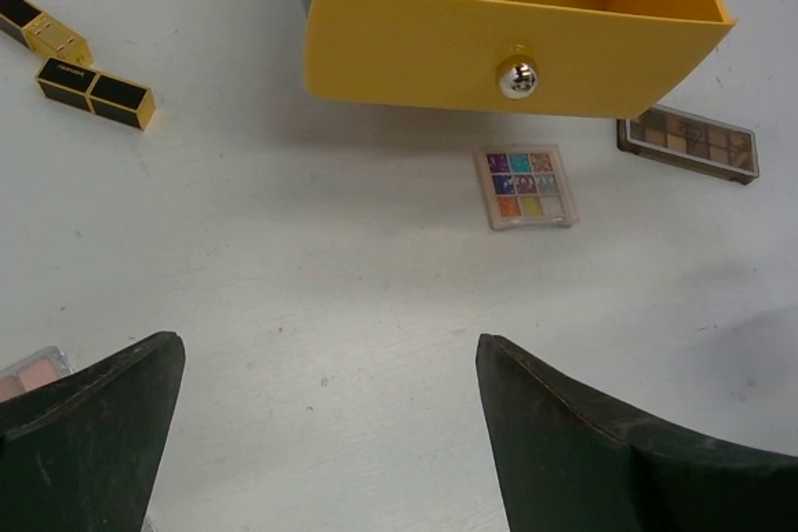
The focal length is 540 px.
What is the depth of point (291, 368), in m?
0.354
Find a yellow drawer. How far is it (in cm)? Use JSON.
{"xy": [426, 28], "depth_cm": 26.6}
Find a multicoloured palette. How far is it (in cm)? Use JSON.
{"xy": [524, 182], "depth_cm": 43.1}
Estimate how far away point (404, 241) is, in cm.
39.9
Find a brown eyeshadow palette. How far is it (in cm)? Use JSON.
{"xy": [677, 138], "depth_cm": 47.3}
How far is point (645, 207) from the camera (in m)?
0.450
